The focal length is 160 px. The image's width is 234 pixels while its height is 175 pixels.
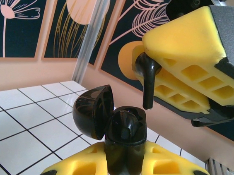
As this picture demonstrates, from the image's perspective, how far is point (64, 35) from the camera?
0.687m

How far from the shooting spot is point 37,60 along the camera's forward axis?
626 mm

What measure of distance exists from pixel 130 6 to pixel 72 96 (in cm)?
46.3

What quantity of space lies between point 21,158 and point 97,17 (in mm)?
655

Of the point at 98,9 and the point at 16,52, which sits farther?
the point at 98,9

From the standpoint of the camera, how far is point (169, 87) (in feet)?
0.345

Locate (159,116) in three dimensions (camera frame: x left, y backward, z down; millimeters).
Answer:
(-190, -738, 134)

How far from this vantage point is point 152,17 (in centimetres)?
69.3

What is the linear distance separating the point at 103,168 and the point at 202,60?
0.218ft

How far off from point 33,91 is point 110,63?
0.365 metres

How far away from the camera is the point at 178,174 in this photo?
0.063m

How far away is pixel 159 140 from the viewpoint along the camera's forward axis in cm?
63.8

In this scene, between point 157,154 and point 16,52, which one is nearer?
point 157,154

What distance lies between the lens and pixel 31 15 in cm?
52.6

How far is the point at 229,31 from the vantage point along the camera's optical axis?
84mm

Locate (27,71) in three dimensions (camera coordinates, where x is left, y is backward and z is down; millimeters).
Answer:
(330, -606, -61)
